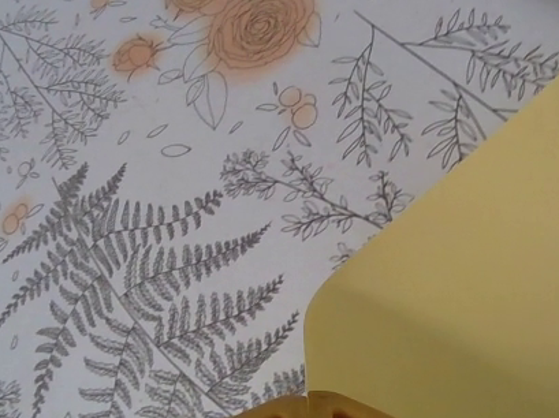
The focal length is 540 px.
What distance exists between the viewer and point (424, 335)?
0.427 ft

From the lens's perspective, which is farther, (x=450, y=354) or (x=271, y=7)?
(x=271, y=7)

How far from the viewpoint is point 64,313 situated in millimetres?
191

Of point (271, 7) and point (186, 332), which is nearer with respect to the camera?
point (186, 332)

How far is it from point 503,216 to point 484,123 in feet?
0.119

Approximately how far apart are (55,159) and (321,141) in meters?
0.115

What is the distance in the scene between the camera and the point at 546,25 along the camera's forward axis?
16.0 cm

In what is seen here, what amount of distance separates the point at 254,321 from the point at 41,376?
81 mm

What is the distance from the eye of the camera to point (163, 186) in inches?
7.69

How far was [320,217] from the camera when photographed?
0.545ft

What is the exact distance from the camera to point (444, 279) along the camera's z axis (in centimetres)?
13.4

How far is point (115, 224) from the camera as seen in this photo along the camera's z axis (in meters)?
0.197

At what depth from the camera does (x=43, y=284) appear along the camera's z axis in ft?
0.657

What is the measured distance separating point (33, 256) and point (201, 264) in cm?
7.5

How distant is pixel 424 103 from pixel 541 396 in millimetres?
92

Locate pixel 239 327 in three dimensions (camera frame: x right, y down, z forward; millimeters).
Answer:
(-12, 36, 162)

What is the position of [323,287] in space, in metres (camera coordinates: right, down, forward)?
(0.013, 0.023, 0.155)

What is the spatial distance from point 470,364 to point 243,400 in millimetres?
66

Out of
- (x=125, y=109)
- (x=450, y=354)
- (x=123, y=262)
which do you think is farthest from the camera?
(x=125, y=109)

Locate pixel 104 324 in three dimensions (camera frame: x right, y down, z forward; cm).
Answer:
(-5.9, 3.9, 18.3)

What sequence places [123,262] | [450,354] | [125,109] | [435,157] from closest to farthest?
[450,354], [435,157], [123,262], [125,109]

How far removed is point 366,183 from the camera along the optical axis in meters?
0.164

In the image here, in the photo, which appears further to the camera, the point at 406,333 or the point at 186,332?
the point at 186,332
